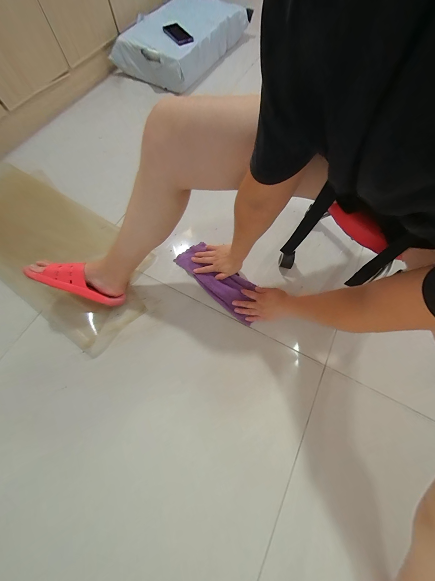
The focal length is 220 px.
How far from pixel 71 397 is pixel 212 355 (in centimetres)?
38.8

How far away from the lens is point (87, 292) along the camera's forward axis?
0.610 meters

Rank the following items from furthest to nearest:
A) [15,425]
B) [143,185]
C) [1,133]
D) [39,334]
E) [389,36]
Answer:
[1,133], [39,334], [15,425], [143,185], [389,36]

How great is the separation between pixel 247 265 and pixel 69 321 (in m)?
0.580

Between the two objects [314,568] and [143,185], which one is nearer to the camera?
[143,185]

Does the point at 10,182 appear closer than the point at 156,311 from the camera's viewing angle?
No

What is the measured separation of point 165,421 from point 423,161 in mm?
645

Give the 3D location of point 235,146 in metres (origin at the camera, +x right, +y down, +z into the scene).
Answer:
(0.033, -0.264, 0.398)

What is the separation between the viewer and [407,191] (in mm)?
208

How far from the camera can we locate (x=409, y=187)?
0.673ft

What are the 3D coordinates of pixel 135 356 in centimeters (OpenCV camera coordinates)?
(-23.3, 18.6, 61.6)

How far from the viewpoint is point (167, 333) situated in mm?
645

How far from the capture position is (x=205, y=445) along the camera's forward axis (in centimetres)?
52.6

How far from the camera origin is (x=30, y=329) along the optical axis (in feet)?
2.137

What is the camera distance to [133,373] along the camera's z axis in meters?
0.602

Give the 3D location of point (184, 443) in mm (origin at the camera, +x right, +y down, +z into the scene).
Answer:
(-80, 369, 527)

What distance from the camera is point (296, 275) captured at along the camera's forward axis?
71.7cm

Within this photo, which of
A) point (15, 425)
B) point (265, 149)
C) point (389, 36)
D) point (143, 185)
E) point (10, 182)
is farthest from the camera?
point (10, 182)

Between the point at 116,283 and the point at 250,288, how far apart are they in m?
0.393

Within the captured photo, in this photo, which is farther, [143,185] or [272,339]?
[272,339]

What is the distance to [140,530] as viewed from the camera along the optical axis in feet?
1.552

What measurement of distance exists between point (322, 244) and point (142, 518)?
2.967 ft

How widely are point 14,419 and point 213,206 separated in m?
0.822
